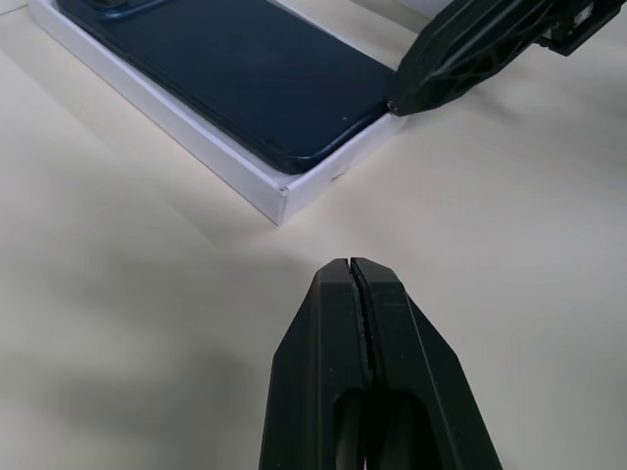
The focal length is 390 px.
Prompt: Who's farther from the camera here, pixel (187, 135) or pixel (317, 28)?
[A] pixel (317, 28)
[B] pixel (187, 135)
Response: A

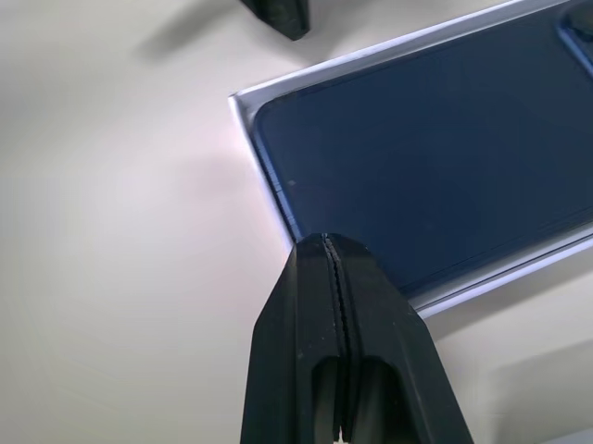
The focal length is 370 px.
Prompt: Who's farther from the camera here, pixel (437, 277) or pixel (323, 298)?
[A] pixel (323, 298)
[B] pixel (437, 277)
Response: B

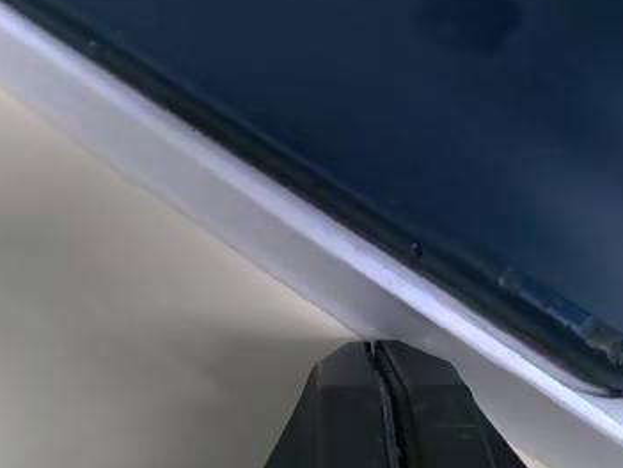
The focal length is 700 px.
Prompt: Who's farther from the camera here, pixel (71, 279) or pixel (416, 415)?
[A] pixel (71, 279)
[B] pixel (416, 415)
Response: A

